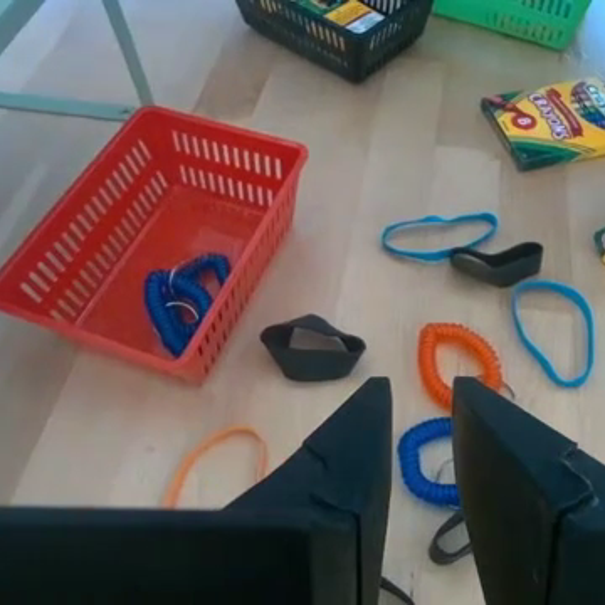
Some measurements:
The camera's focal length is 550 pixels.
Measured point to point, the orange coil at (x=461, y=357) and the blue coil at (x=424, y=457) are 62 millimeters apart.
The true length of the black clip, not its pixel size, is 54 millimeters.
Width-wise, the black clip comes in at 37 millimeters.
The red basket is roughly 114 millimeters across.
